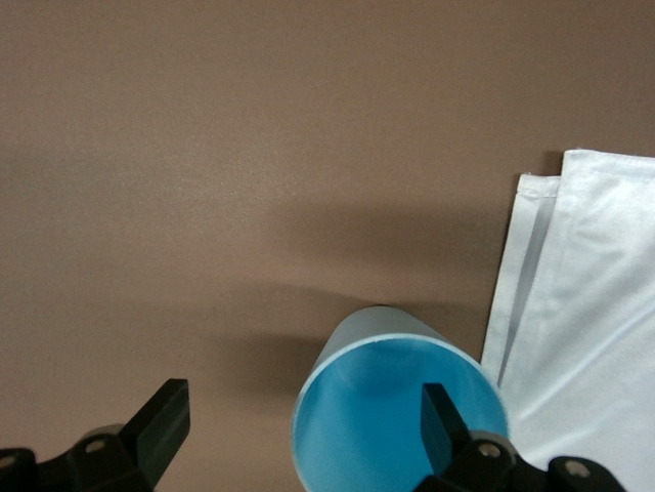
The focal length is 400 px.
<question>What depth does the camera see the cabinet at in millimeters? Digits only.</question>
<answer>no cabinet visible</answer>
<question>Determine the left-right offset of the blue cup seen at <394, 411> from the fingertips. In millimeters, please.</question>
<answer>right by 44</answer>
